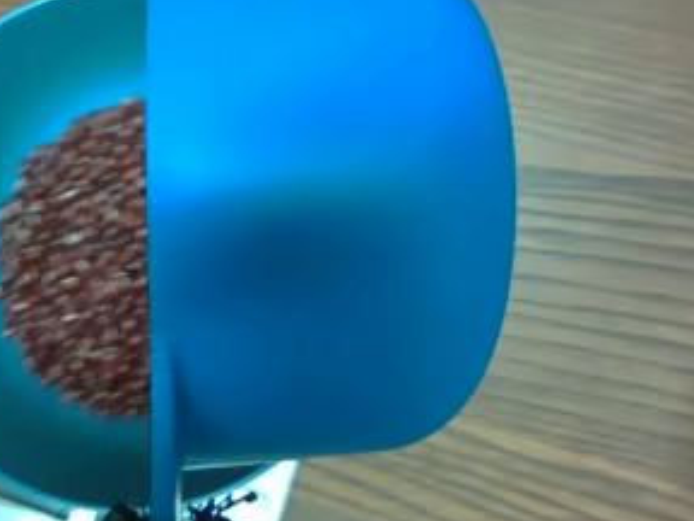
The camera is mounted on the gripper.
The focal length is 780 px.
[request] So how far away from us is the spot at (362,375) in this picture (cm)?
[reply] 9.5 centimeters
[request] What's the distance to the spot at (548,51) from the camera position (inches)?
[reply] 13.6 inches
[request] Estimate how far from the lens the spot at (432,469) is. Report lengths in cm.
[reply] 33.6 centimeters
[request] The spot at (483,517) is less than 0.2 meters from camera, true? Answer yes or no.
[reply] No
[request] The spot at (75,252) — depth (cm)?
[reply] 27.8 centimeters
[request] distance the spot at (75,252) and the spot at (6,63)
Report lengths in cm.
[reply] 7.2 centimeters
